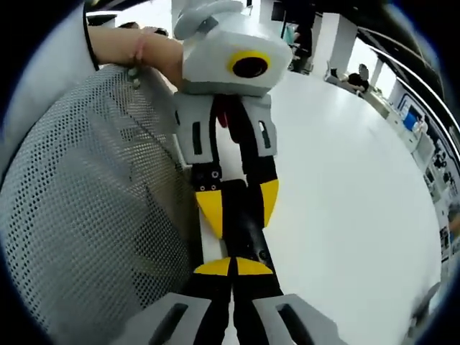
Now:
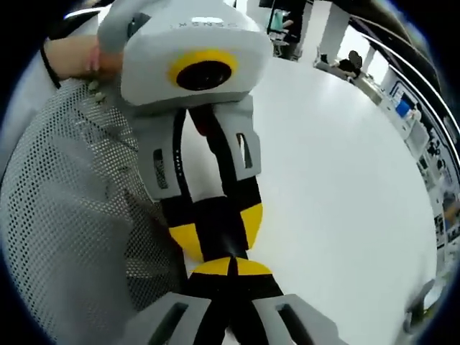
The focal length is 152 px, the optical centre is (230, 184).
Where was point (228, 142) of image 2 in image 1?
[252, 125]
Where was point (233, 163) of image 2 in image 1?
[255, 141]
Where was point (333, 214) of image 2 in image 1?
[340, 206]
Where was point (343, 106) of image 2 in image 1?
[350, 116]
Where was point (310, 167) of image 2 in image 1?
[319, 164]
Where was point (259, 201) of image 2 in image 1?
[276, 178]
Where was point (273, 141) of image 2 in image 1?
[286, 140]
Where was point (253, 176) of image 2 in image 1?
[271, 155]
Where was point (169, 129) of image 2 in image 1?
[208, 108]
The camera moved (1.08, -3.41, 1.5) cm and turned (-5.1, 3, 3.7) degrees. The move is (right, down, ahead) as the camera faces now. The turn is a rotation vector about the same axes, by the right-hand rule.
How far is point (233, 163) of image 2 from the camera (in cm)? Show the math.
Match in image 1: (255, 141)
Lens distortion: small
Corrected for the turn = (255, 141) rotated by (5.1, -3, -3.7) degrees = (244, 125)
Parallax in y = 125 - 163 = -38 px
Pixels from centre = 125 - 184 = -59 px
Depth = (focal length * move down - pixels from centre * move ahead) / parallax = (152 * (-3.41) - (-59) * 1.5) / (-38) = (-518.32 - (-88.5)) / (-38) = -429.82 / (-38) = 11.3 cm
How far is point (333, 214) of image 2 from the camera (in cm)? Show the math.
Match in image 1: (340, 206)
Lens distortion: too large to triangulate
Depth: about 16.6 cm
